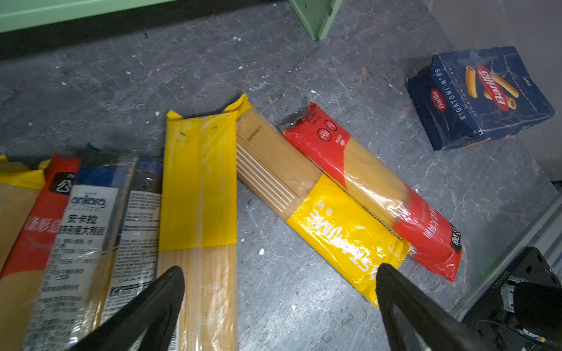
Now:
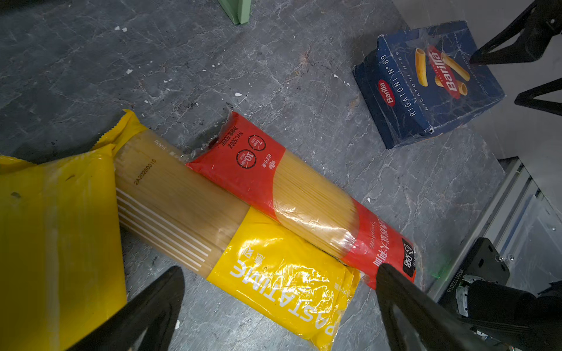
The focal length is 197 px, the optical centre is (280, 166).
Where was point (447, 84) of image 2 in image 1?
[496, 98]
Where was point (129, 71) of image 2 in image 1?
[240, 67]
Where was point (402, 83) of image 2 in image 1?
[453, 92]
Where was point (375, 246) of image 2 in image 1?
[426, 220]
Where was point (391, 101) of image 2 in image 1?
[442, 107]
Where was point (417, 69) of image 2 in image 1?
[467, 83]
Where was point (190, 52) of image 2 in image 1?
[281, 58]
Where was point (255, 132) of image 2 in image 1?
[329, 118]
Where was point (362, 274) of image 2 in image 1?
[411, 246]
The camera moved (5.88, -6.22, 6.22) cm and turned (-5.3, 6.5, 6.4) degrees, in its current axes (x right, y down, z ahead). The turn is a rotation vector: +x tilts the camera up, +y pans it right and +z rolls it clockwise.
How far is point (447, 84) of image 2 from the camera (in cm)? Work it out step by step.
Match in image 1: (496, 98)
Lens distortion: small
Corrected for the turn = (496, 98) rotated by (5.3, -6.5, -6.4) degrees = (450, 64)
Shift in y = 64 − 84 = -20 px
Pixels from centre = 64 − 166 = -102 px
Depth = (focal length × move down − pixels from centre × move ahead) ÷ shift = (197 × (-6.22) − (-102) × 6.22) ÷ (-20) = (-1225.34 − (-634.44)) ÷ (-20) = -590.9 ÷ (-20) = 29.5 cm
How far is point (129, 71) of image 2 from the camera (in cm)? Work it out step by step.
Match in image 1: (240, 67)
Lens distortion: small, but non-square pixels can throw off triangulation
Estimated depth ≈ 22.4 cm
